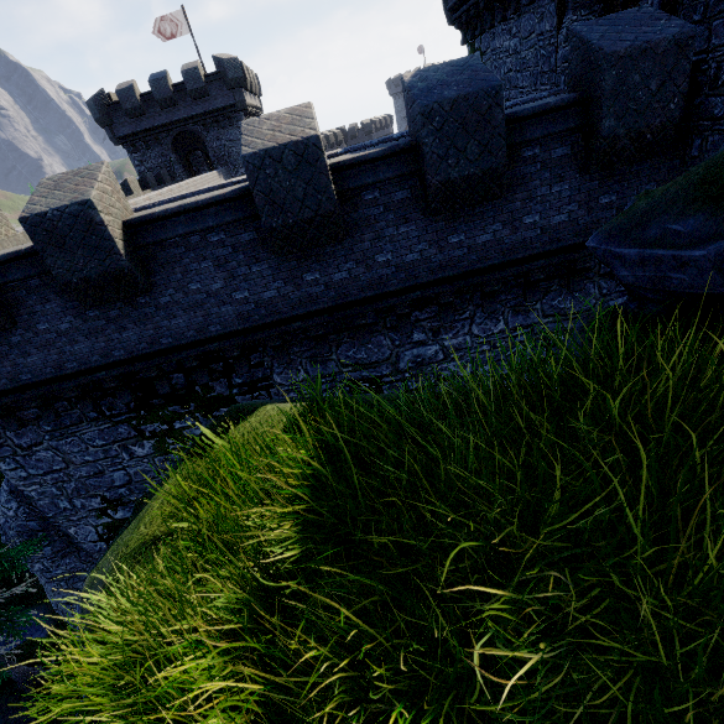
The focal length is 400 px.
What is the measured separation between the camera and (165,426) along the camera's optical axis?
10274 millimetres

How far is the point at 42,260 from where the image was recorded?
7.54 m

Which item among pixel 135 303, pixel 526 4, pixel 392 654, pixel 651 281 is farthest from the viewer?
pixel 526 4

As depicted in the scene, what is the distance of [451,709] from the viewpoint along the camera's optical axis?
69.0 inches

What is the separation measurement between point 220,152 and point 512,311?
31696 mm

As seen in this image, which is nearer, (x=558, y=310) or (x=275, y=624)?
(x=275, y=624)

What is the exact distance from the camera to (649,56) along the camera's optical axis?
637 cm

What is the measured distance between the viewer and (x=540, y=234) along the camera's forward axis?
8131mm

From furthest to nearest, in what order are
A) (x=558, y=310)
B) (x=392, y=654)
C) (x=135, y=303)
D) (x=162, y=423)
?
1. (x=162, y=423)
2. (x=558, y=310)
3. (x=135, y=303)
4. (x=392, y=654)

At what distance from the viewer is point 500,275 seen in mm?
8558

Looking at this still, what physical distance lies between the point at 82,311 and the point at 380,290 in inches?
242

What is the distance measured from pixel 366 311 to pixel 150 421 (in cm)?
636

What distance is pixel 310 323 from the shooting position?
873 cm

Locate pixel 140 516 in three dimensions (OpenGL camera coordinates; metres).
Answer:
(-2.84, -1.98, -4.99)

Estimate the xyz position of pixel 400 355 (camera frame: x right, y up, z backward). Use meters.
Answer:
(0.95, 0.15, -9.83)

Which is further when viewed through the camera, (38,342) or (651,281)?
(38,342)

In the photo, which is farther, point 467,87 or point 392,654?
point 467,87

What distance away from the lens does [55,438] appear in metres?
10.2

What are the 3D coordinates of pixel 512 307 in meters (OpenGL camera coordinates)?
(3.57, 1.28, -9.44)

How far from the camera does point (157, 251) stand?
764 centimetres

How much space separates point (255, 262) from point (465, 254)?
4.27 m

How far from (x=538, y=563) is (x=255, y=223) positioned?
7407 mm

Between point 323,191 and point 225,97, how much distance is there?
30.6 m
